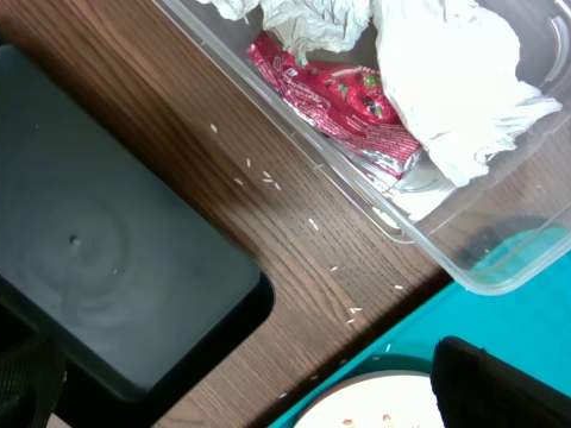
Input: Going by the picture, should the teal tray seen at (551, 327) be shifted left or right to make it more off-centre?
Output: Right.
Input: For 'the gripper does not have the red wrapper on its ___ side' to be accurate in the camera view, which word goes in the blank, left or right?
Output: Left.
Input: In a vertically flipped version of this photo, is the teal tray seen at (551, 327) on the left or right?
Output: Right.
